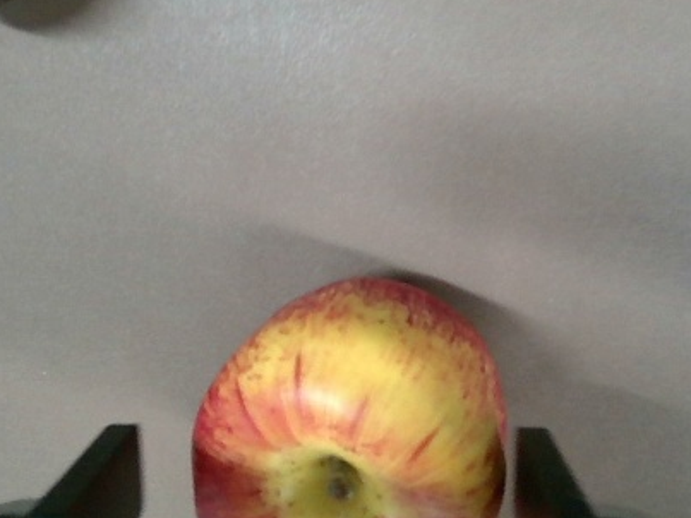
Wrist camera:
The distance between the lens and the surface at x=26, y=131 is 20.6cm.
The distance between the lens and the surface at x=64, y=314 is 21.9cm.
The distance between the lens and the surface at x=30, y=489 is 23.9cm.
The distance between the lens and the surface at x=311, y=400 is 13.9cm.
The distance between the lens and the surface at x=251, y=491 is 14.6cm.
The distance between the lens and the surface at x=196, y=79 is 19.0cm.
